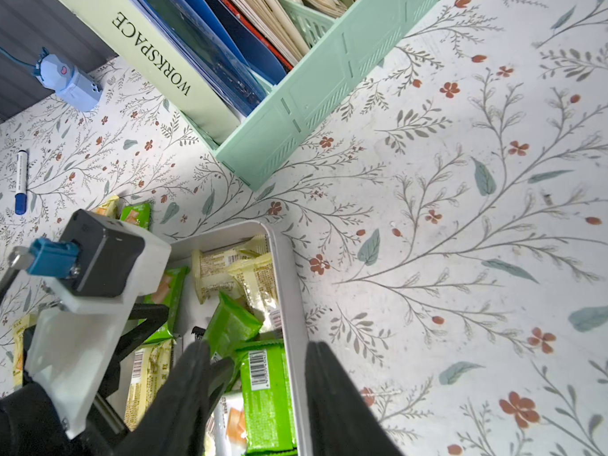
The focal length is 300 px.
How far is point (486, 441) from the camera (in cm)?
20.5
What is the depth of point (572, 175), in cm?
23.6
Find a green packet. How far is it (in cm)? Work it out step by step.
Location: (265, 383)
Edge pixels: (244, 399), (290, 395)
Size in the image = sqrt((290 - 244)^2 + (399 - 395)^2) = 46 px
Physical size ≈ 3.6 cm
Distance = focal length * physical size / size in the image = 300 * 3.6 / 46 = 23.5 cm
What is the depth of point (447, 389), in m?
0.22
